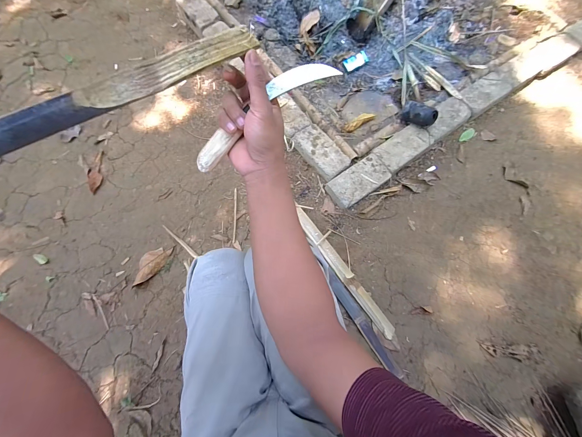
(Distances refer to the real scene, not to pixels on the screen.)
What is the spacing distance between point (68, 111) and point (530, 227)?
4.083 ft

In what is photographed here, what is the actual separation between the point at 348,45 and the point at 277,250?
3.938 ft

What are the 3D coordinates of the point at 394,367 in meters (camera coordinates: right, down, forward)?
(0.302, 0.433, 0.766)

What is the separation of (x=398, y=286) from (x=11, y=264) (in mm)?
1316

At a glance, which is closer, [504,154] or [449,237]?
[449,237]

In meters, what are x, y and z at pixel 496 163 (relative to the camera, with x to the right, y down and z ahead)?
(0.784, -0.209, 1.004)

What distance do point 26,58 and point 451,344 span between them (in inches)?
79.85

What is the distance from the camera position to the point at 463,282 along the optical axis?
2.780ft

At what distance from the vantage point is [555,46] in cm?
114.5

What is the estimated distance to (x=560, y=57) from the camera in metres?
1.129

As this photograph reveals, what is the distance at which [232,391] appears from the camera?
0.399m

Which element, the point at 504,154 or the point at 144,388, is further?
the point at 504,154

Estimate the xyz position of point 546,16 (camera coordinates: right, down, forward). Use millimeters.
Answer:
(1169, -921, 1205)

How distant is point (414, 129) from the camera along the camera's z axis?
3.141ft

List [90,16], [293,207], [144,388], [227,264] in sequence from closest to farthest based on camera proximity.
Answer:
[293,207] < [227,264] < [144,388] < [90,16]

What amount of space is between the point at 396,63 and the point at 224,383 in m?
1.305

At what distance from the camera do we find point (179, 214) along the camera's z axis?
0.934 meters

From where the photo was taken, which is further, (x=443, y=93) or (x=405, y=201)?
(x=443, y=93)

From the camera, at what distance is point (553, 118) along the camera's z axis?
3.576 feet

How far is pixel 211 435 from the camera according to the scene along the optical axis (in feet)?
1.271

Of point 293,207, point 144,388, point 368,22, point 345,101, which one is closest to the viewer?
point 293,207

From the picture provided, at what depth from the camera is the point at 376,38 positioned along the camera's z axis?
1.150 meters

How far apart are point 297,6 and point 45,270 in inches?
57.62
